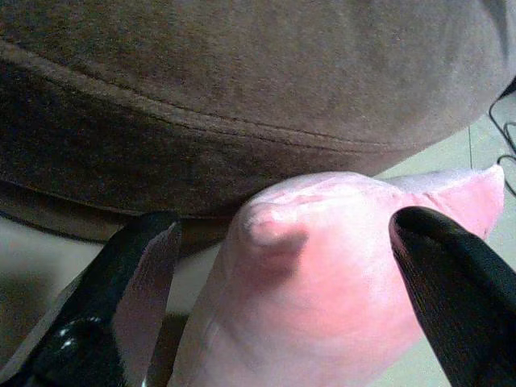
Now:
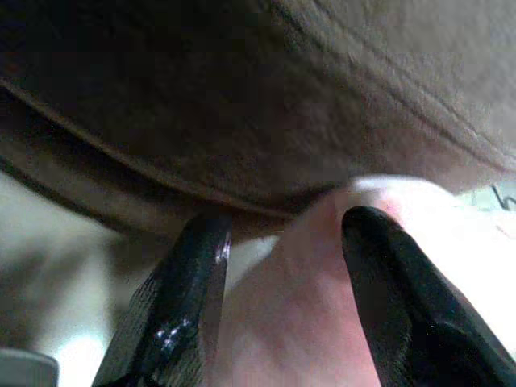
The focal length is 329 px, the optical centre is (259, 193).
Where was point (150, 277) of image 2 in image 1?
on the gripper
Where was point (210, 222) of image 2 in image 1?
on the gripper
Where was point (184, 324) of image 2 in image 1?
on the gripper
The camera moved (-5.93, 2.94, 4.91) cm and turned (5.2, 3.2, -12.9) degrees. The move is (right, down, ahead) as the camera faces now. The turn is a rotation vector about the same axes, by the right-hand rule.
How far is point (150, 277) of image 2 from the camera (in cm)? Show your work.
In image 1: it moves with the camera, so can't triangulate
Estimated depth ≈ 6.8 cm
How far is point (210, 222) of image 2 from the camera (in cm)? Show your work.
In image 1: it moves with the camera, so can't triangulate
Estimated depth ≈ 9.1 cm
